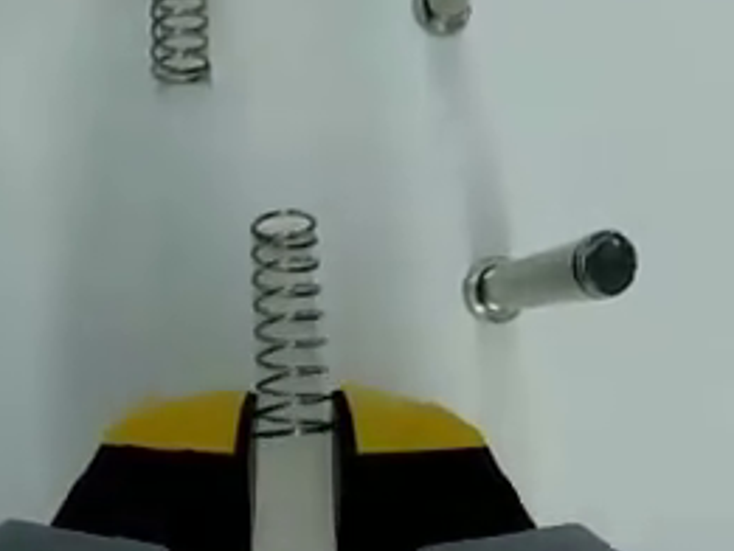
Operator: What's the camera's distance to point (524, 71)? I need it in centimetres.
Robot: 16.3 centimeters
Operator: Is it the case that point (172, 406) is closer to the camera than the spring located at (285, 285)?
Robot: yes
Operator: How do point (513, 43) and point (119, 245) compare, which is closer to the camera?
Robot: point (119, 245)
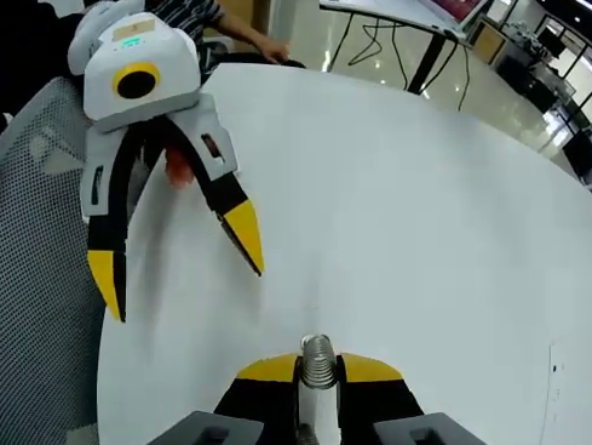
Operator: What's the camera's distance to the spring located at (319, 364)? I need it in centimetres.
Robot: 10.0 centimeters
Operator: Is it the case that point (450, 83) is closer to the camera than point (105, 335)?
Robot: no
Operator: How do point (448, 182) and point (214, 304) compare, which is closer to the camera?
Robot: point (214, 304)
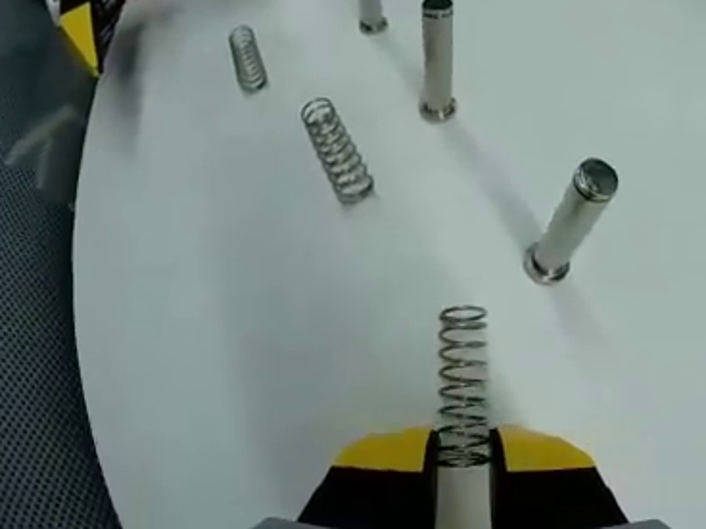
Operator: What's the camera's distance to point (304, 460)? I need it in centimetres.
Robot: 12.7 centimeters
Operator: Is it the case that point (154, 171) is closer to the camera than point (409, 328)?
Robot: no
